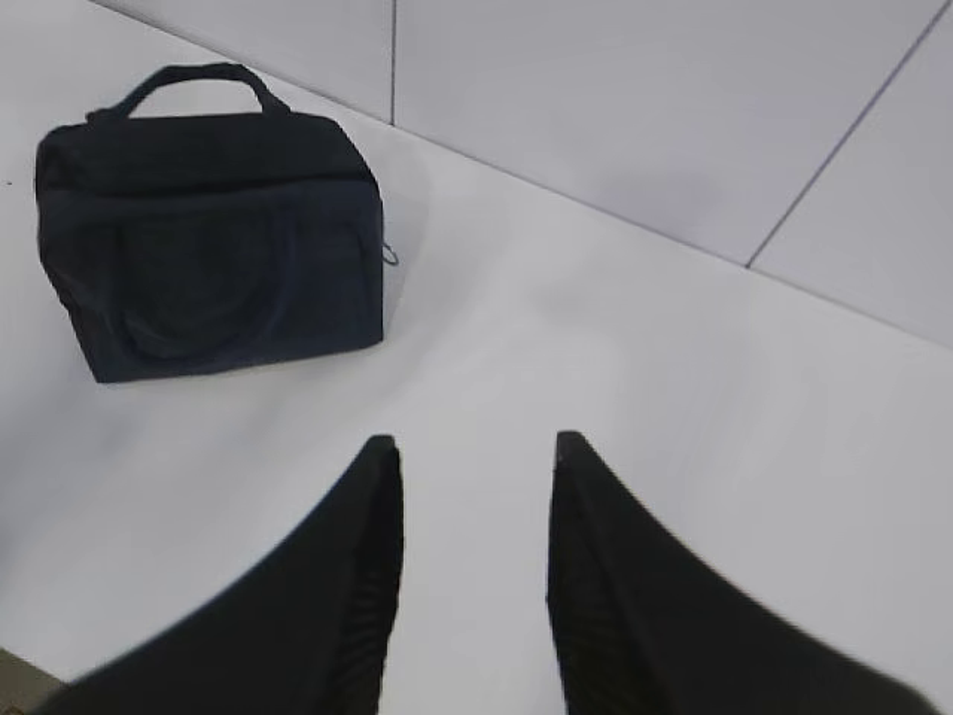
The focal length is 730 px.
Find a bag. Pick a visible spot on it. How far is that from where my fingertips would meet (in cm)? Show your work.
Where the fingertips would meet: pixel (472, 483), depth ≈ 12.1 cm
Bag: pixel (213, 245), depth ≈ 50.2 cm
Forward = object depth − fingertip depth = 50.2 − 12.1 = 38.1 cm
Right of the fingertips ≈ -18.1 cm
Down from the fingertips ≈ -8.4 cm
Total distance = √(forward² + right² + down²) = √(38.1² + (-18.1)² + (-8.4)²) = 43.0 cm
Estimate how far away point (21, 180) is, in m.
0.711
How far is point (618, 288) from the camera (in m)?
0.718
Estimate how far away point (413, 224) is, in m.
0.739
